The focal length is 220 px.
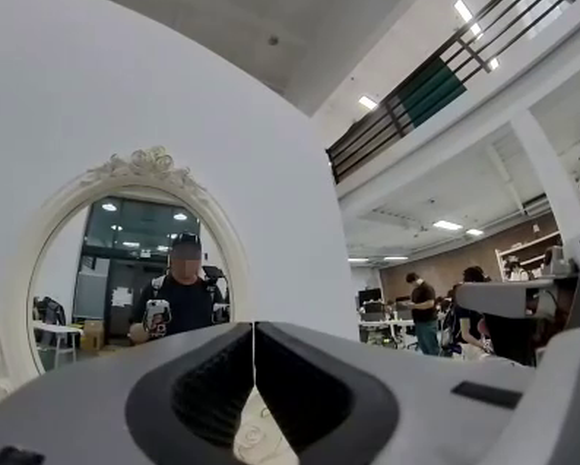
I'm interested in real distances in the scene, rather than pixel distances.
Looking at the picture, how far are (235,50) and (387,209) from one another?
433.4 cm

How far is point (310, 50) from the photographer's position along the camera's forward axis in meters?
3.685

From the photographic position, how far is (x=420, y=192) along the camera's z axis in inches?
132.89

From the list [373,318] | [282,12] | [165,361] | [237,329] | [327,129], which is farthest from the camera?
[373,318]

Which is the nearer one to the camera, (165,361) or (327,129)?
(165,361)

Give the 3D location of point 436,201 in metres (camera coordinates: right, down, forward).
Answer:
(2.671, -0.518, 3.723)

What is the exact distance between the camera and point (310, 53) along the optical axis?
12.316ft

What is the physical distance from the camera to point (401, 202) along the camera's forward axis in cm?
373.3

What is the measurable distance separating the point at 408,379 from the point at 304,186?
30.18 inches

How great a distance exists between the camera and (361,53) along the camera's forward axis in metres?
3.335

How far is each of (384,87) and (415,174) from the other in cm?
293.9

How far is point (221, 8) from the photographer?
2.614 meters

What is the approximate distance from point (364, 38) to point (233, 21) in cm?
245.0

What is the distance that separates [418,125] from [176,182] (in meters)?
3.029

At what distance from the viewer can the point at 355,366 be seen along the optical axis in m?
0.072

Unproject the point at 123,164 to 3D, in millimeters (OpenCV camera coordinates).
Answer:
(-382, -154, 405)

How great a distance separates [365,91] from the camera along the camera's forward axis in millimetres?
4141

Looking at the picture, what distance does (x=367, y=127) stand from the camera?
125.68 inches

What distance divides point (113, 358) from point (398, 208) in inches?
175.45

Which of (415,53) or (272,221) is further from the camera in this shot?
(415,53)

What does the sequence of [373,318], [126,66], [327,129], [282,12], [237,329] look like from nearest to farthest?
[237,329] < [126,66] < [282,12] < [327,129] < [373,318]

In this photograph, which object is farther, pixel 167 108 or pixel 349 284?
pixel 349 284

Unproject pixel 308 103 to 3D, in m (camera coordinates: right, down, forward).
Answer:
(0.498, -2.860, 4.453)
